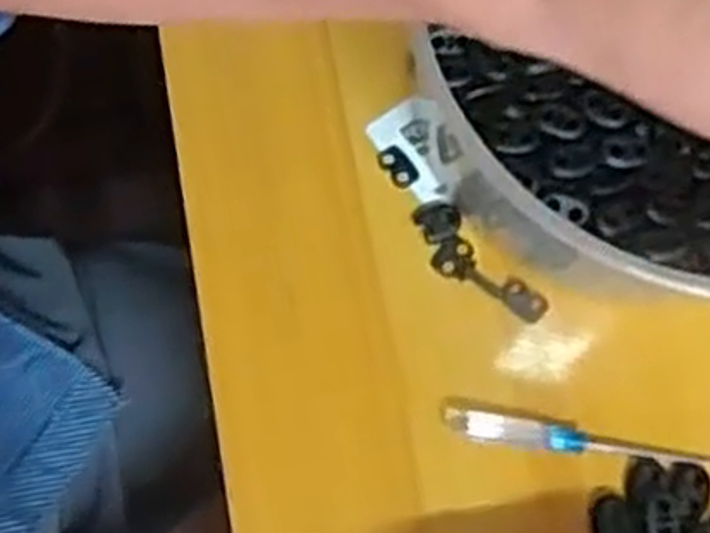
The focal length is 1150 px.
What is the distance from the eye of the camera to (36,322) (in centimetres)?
58.5

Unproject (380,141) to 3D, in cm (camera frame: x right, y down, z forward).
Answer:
(1.0, -5.4, 50.8)

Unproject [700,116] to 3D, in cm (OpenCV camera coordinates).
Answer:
(7.2, -3.2, 26.5)

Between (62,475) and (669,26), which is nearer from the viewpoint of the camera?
(669,26)

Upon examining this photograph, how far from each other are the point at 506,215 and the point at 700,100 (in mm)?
235

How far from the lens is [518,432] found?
1.564 ft

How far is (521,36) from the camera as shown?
274 mm

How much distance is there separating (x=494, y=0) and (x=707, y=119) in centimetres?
5.2

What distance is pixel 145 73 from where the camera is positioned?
29.94 inches

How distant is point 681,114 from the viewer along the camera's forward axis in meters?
0.27

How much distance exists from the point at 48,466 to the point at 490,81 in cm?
27.5

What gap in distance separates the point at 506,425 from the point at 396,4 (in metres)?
0.24

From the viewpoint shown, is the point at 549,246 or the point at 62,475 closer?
the point at 549,246

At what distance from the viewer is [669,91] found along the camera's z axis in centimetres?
26.4

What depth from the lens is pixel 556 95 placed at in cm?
50.1

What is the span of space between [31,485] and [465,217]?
0.792 feet

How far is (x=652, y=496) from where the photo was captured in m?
0.47

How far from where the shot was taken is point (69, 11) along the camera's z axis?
0.33m

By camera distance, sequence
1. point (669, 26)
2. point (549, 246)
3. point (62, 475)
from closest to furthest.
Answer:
point (669, 26)
point (549, 246)
point (62, 475)

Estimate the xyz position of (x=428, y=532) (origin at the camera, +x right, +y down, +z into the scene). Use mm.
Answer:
(28, 105, 469)

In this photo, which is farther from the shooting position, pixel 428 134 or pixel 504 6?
pixel 428 134

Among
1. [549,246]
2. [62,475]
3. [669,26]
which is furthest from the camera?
[62,475]

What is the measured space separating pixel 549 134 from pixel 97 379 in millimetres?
251
